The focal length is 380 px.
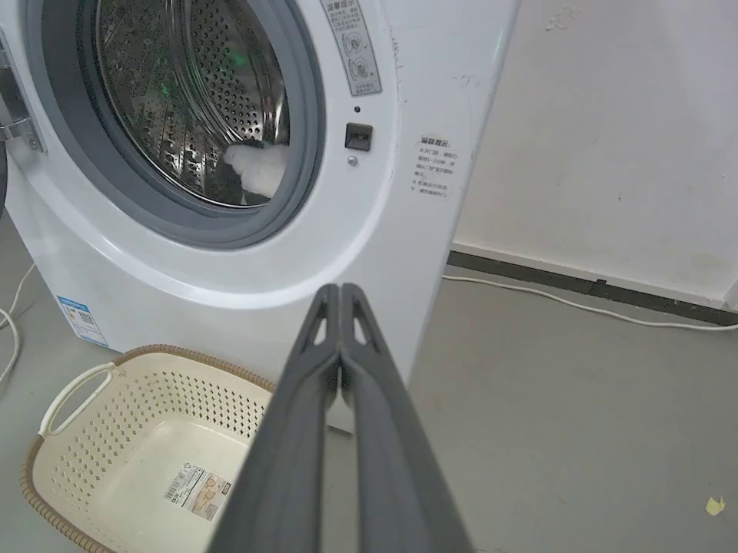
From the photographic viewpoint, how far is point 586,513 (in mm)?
572

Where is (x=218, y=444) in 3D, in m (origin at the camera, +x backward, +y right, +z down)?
(-0.571, -0.237, 0.266)

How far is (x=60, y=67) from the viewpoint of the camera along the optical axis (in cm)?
36.9

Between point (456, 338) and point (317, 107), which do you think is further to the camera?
point (456, 338)

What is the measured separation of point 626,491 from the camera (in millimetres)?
604

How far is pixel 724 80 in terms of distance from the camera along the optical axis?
65.1 cm

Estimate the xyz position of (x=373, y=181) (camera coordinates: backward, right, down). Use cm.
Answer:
(-34.3, 0.3, -8.6)

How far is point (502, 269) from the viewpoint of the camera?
960 mm

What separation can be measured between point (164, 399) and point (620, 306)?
97.5 centimetres

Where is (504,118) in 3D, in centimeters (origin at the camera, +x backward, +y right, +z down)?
(-77.0, 26.7, -31.5)

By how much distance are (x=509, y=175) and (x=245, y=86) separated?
0.57 metres

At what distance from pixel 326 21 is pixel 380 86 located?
0.06m

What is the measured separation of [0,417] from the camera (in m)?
0.55

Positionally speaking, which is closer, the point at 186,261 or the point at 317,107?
the point at 317,107

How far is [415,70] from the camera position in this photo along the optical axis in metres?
0.27

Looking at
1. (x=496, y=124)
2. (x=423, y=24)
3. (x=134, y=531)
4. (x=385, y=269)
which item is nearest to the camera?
(x=423, y=24)

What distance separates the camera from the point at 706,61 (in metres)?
0.64

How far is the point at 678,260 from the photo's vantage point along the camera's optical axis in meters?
0.84

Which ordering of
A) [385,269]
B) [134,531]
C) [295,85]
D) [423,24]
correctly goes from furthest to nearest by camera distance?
[134,531] → [385,269] → [295,85] → [423,24]

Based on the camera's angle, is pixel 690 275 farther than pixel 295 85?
Yes

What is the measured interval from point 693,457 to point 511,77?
731 mm

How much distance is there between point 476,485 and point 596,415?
0.900 feet

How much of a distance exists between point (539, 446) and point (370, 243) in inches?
19.85
